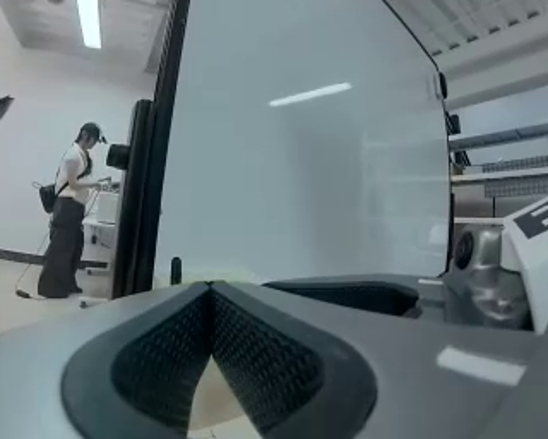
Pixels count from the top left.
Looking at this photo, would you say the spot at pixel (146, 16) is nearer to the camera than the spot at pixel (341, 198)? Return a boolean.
False
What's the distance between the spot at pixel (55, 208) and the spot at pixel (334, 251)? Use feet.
About 7.6 feet.
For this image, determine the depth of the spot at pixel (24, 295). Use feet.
About 5.2 feet.
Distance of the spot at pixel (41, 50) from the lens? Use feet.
About 6.2 feet.
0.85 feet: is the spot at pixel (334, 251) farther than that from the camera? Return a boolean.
True
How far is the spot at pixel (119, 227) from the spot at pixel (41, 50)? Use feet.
About 12.3 feet.
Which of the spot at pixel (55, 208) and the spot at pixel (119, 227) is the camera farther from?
The spot at pixel (55, 208).
